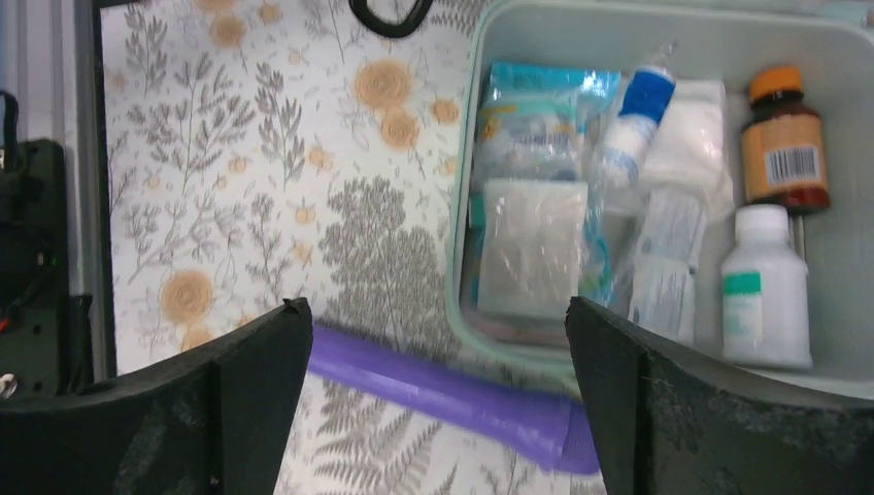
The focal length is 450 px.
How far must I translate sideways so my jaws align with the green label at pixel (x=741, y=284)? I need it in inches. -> 7.5 in to the right.
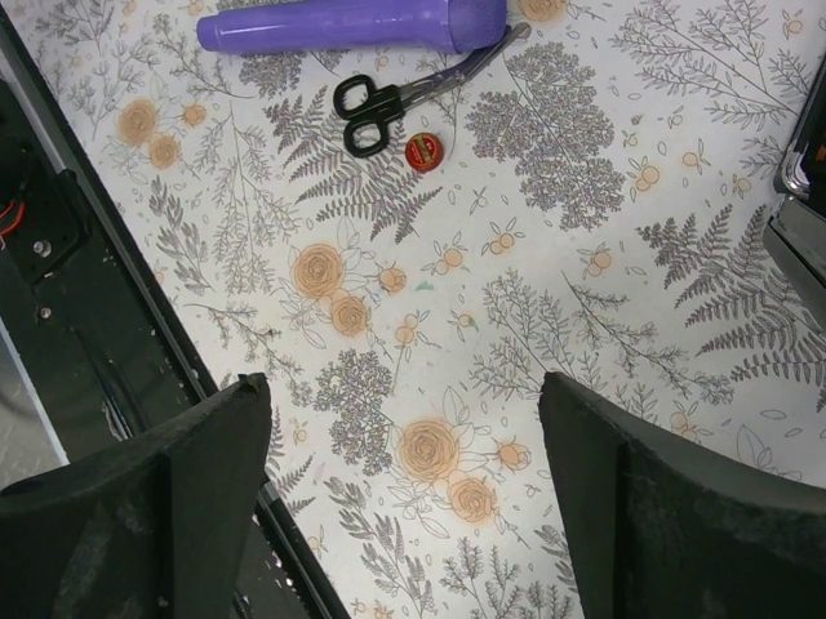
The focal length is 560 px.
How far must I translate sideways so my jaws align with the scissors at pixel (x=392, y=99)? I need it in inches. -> 0.4 in to the left.
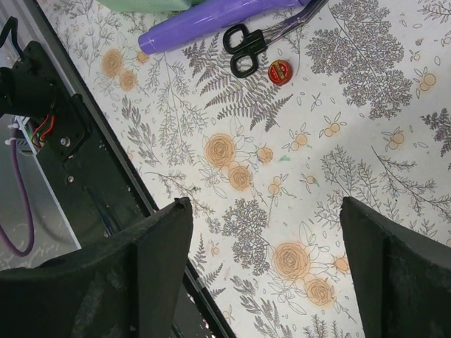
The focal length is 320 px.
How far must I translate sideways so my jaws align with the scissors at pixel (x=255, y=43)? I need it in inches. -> 0.6 in to the left.
